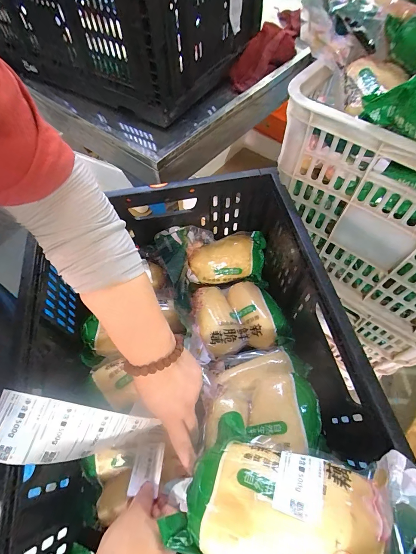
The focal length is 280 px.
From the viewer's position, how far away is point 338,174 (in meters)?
0.435

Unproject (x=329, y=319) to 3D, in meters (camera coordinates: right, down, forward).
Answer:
(0.153, 0.053, 0.356)

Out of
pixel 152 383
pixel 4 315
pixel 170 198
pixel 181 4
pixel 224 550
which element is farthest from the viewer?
pixel 181 4

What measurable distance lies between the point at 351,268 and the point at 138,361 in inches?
16.66

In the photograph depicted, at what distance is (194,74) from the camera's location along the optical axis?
67.9cm

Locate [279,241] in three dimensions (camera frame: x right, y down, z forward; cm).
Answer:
(12.6, -6.2, 49.7)

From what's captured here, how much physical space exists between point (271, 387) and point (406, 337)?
327mm

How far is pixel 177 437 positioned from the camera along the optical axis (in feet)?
1.093

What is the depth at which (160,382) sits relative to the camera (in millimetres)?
326

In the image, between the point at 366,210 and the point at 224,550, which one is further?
the point at 366,210

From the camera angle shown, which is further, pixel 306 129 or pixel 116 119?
pixel 116 119

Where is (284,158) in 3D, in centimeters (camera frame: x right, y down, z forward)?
(13.3, -20.6, 49.2)

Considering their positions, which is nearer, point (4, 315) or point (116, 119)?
point (4, 315)

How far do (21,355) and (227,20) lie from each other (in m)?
0.893

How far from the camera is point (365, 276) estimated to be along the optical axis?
20.48 inches

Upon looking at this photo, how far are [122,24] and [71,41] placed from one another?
18.3 centimetres

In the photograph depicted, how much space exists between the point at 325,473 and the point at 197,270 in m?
0.383

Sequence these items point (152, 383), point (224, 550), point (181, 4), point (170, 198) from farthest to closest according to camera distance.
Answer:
point (181, 4) → point (170, 198) → point (152, 383) → point (224, 550)

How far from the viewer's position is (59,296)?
45.1 cm

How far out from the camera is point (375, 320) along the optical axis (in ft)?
1.823

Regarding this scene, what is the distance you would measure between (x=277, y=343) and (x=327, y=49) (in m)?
0.475

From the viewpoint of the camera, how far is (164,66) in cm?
59.3

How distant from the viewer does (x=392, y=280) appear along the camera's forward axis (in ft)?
1.578
